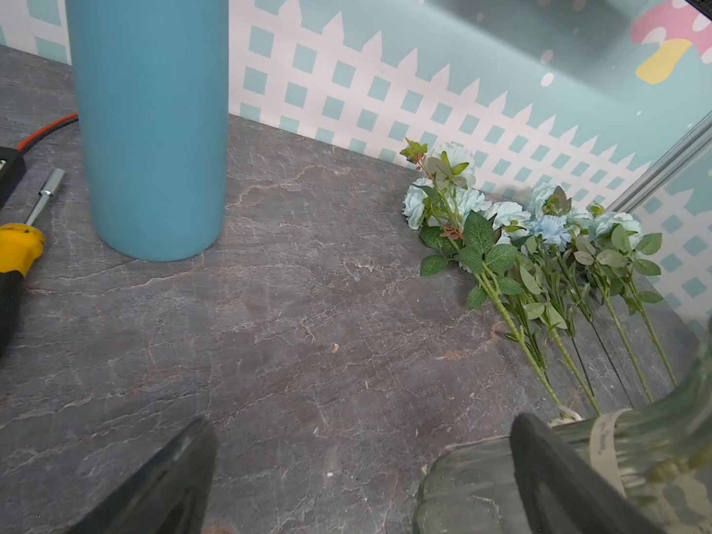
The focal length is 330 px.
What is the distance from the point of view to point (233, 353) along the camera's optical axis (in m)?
0.26

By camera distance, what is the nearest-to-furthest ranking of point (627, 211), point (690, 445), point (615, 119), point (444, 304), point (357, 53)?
point (690, 445) < point (444, 304) < point (357, 53) < point (615, 119) < point (627, 211)

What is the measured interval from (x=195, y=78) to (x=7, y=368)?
0.20 metres

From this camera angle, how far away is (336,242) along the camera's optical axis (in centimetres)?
37.7

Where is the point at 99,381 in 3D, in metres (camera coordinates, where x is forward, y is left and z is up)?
(0.213, 0.164, -0.068)

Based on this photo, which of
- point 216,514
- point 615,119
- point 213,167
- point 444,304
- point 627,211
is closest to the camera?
point 216,514

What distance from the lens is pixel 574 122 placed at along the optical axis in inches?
23.70

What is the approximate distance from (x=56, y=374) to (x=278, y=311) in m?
0.15

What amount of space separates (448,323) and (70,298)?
33.6 cm

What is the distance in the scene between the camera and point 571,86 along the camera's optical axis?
0.55 meters

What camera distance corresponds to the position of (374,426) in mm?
263

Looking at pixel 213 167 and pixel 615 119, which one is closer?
pixel 213 167

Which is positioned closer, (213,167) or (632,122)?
(213,167)

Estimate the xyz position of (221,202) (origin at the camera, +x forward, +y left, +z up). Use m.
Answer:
(0.288, 0.119, 0.054)

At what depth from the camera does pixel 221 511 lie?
198mm

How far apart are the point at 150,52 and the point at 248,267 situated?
6.97 inches

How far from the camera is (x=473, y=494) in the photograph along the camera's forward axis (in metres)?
0.20

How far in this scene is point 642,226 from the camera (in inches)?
28.86

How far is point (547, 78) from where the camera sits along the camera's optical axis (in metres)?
0.53

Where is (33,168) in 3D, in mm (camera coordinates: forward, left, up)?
(286, 282, 81)

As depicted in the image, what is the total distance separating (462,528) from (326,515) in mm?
84

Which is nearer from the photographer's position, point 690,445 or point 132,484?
point 132,484

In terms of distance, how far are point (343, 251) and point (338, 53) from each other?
28.5 centimetres
